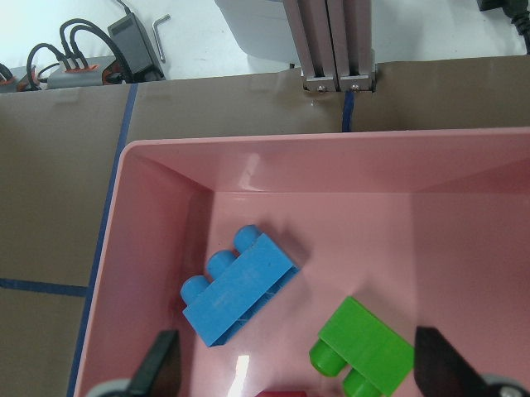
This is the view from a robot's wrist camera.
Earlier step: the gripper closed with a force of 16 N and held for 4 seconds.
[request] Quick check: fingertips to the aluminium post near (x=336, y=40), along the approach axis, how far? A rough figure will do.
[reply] about 7 inches
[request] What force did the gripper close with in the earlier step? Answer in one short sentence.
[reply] The gripper closed with a force of 16 N.
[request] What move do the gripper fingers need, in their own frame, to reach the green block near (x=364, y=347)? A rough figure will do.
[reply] right 2 inches; down 2 inches; forward 4 inches
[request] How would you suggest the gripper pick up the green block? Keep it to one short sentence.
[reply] Close the fingers on two opposite flat sides of the block, then lift it straight up.
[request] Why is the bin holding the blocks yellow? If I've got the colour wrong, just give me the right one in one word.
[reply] Pink
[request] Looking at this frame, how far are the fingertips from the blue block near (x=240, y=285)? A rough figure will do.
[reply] about 6 inches
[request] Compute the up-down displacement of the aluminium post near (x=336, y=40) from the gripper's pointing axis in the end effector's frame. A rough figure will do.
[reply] up 7 inches
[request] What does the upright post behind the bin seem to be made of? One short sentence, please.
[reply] It seems to be made of metal, probably aluminium.
